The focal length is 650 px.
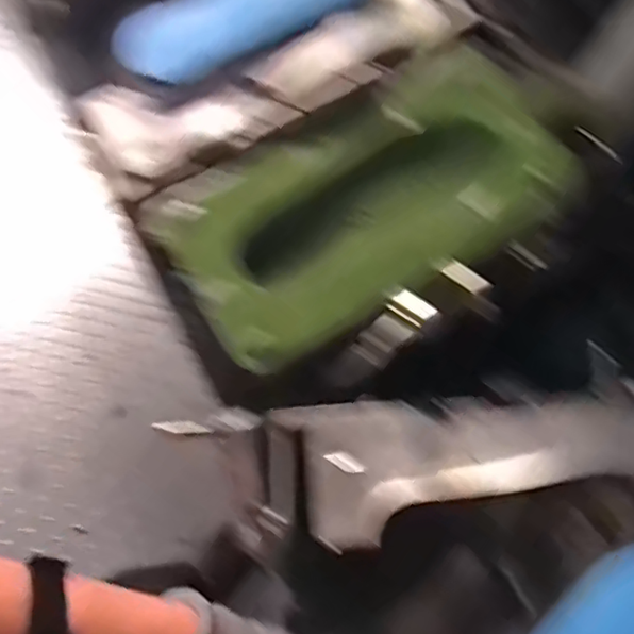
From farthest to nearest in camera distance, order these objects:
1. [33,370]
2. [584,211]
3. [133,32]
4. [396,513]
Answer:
1. [33,370]
2. [584,211]
3. [133,32]
4. [396,513]

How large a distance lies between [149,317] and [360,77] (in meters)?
0.906

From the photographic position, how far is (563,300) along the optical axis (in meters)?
0.749

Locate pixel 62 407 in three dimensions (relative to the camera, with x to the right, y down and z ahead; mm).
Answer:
(-533, 190, 1358)

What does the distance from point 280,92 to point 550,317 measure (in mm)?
403

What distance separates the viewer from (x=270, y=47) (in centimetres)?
59.0

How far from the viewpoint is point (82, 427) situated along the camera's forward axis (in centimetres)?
136.9

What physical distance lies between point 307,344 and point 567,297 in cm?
36.1

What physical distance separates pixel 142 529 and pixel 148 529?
0.013m

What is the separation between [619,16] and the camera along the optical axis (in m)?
1.045

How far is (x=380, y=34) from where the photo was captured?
1.950ft

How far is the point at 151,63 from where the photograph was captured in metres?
0.573

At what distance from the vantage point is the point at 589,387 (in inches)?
21.13

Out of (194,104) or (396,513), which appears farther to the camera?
(194,104)

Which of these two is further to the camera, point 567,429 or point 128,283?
point 128,283

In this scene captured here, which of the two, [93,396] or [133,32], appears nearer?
[133,32]

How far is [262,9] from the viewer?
1.905 feet

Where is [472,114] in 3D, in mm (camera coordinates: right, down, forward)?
(140, -182, 584)

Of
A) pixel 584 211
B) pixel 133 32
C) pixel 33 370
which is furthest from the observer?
pixel 33 370

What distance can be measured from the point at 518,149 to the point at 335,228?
177mm

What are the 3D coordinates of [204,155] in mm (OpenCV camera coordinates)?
(-100, -144, 579)

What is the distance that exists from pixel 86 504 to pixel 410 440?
106.6 centimetres

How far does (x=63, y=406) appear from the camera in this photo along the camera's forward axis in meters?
1.359
